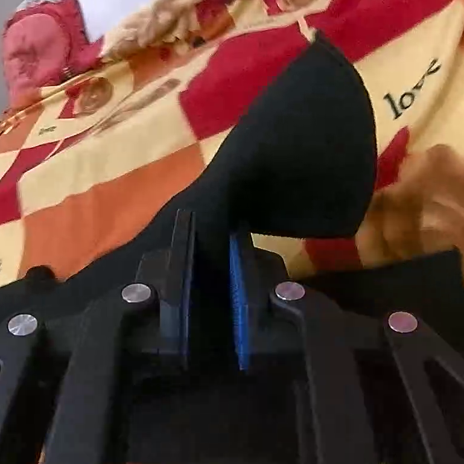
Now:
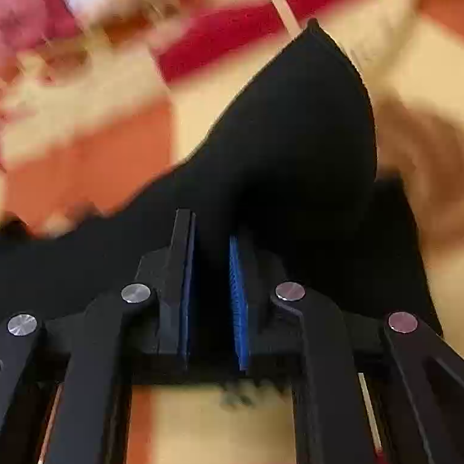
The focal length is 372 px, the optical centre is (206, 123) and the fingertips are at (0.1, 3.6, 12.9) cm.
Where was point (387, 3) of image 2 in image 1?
[428, 34]
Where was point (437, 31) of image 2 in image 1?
out of view
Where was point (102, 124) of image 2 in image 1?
[126, 170]
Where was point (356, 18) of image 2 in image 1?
[396, 52]
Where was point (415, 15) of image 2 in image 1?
[460, 49]
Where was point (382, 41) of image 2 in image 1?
[427, 82]
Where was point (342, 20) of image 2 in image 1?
[379, 54]
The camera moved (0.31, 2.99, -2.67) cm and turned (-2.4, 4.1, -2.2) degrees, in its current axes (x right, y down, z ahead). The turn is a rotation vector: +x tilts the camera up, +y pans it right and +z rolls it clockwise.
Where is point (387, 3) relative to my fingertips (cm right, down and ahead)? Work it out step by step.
In image 1: (428, 34)
Lens distortion: too large to triangulate
Depth ≈ 27.4 cm
Right of the camera ≈ 15.2 cm
Down from the camera ≈ -10.0 cm
Offset = (right, down, depth) − fingertips = (15.2, -10.0, 27.4) − (0.1, 3.6, 12.9) = (15.1, -13.6, 14.5) cm
Between the fingers? no
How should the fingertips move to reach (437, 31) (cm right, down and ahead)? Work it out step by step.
In image 1: out of view, so can't triangulate
Depth ≈ 23.6 cm
Right of the camera ≈ 17.4 cm
Down from the camera ≈ -7.0 cm
Offset = (right, down, depth) − fingertips = (17.4, -7.0, 23.6) − (0.1, 3.6, 12.9) = (17.3, -10.6, 10.7) cm
Between the fingers? no
